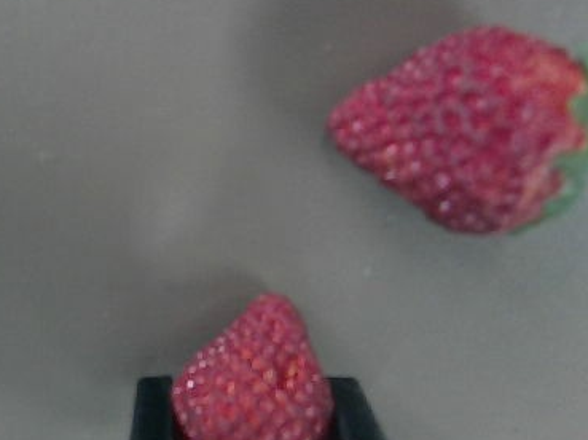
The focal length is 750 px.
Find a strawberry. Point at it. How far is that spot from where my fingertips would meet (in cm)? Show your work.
Where the fingertips would meet: at (249, 422), depth: about 15.9 cm
Strawberry: at (478, 128), depth: about 10.4 cm
Forward = object depth - fingertip depth = 10.4 - 15.9 = -5.5 cm
Right of the fingertips: about 2.8 cm
Down from the fingertips: about -5.4 cm
Distance = sqrt(forward^2 + right^2 + down^2) = sqrt((-5.5)^2 + 2.8^2 + (-5.4)^2) = 8.2 cm
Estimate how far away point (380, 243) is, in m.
0.142
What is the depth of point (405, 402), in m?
0.166
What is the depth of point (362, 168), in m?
0.122
